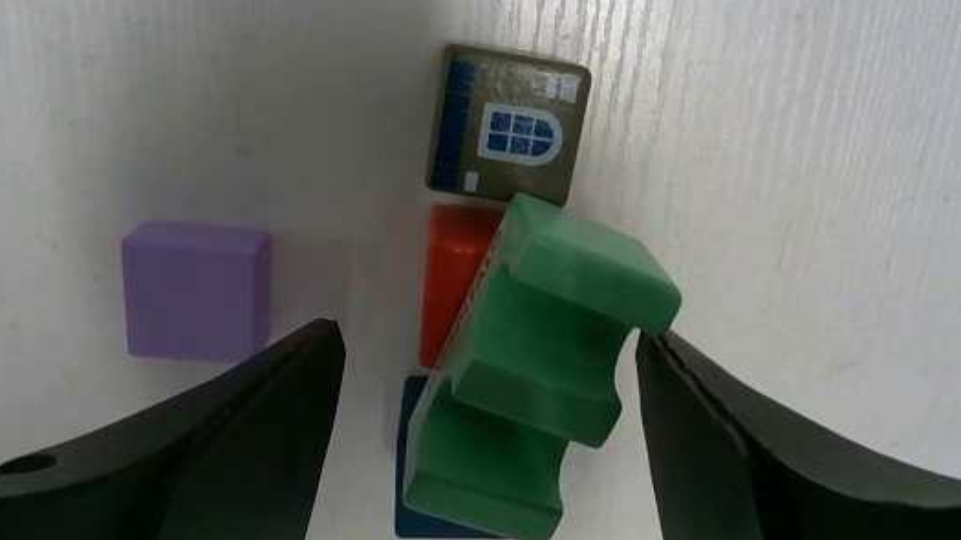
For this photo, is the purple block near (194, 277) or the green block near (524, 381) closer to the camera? The green block.
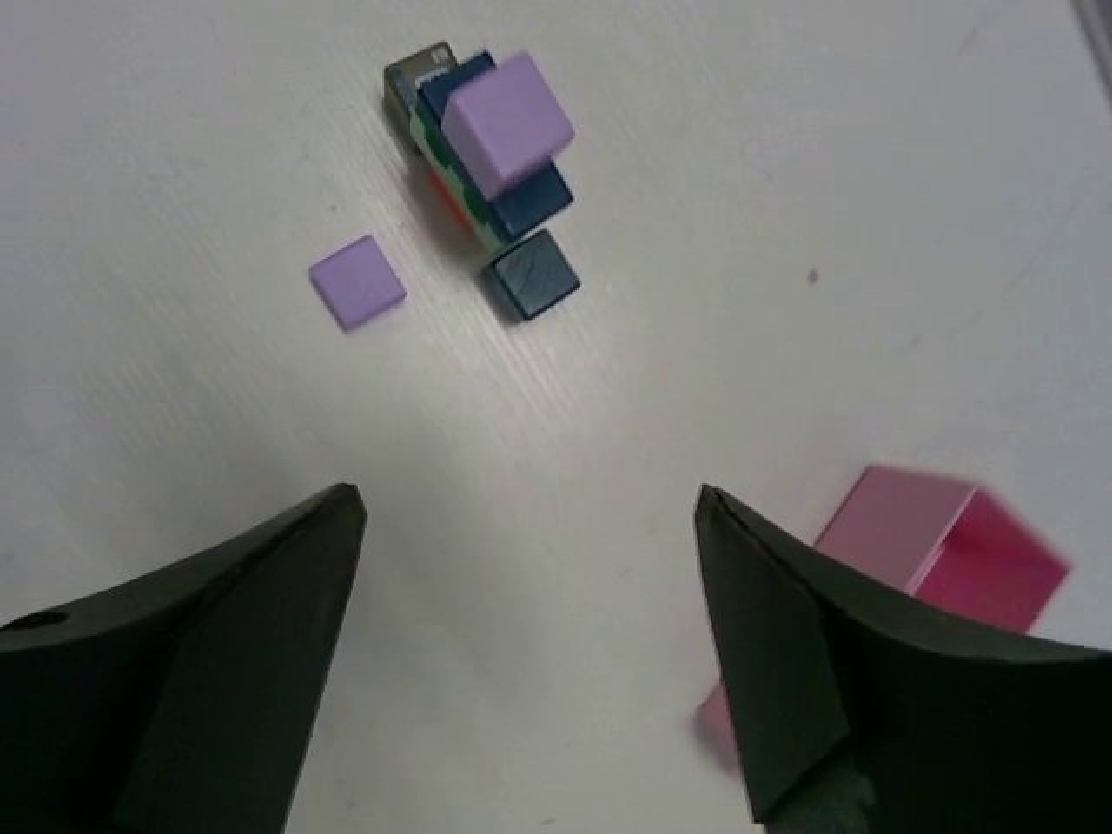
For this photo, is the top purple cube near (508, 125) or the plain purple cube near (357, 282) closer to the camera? The top purple cube.
